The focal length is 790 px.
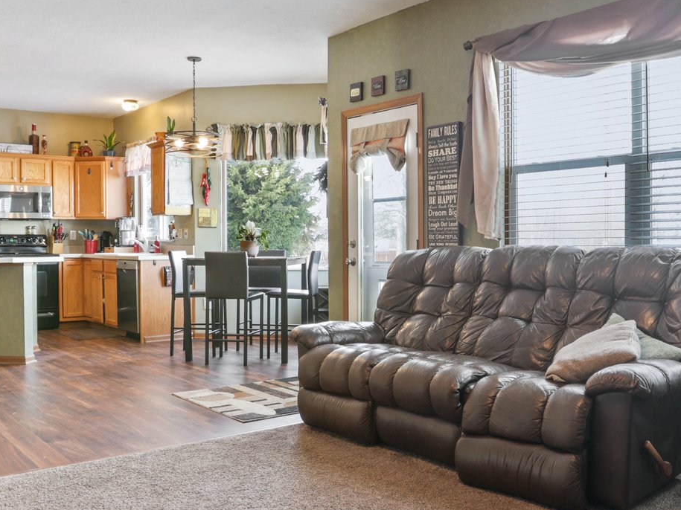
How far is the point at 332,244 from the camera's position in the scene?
6.39 metres

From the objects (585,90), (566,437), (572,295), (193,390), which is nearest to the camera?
(566,437)

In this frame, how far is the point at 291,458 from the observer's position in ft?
12.2

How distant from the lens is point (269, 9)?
5.70 meters

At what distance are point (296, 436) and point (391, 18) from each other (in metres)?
3.22

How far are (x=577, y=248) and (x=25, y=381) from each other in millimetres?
4101

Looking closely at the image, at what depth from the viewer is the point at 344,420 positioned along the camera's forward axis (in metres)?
3.91

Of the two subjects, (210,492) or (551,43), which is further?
(551,43)

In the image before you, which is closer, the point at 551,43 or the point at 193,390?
the point at 551,43

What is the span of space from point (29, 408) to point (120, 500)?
2.04 metres

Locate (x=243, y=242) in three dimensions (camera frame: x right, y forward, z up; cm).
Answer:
(-96, 788, 13)

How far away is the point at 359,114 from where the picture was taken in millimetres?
6120

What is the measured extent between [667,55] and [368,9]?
8.12 feet

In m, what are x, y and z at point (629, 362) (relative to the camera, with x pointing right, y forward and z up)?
(1.11, 3.05, -0.41)

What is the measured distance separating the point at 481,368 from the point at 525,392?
1.35ft

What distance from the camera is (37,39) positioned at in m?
6.51

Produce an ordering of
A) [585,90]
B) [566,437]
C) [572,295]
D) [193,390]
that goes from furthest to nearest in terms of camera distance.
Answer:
1. [193,390]
2. [585,90]
3. [572,295]
4. [566,437]

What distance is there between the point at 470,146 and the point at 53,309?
6220 millimetres

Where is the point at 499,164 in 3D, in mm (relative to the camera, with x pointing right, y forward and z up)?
(975, 4848, 558)

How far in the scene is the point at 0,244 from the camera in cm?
958

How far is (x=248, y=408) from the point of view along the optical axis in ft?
16.0

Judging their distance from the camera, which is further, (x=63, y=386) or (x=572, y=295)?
(x=63, y=386)

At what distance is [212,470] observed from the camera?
3.53m
